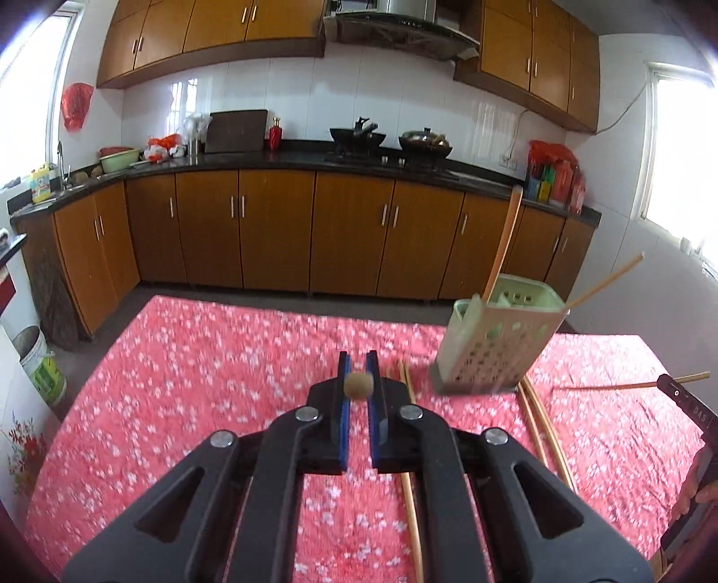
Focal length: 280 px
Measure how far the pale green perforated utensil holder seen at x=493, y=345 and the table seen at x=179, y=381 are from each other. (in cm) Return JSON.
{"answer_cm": 36.8}
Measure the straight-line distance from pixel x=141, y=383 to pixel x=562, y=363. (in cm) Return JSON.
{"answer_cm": 65.7}
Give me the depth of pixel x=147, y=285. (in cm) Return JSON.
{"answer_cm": 142.3}
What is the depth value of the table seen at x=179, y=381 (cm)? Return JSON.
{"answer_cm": 27.1}
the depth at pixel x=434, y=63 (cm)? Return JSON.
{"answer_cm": 133.9}
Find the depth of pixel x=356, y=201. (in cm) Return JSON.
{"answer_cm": 129.2}
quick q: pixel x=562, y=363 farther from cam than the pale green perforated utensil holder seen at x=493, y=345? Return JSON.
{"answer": true}
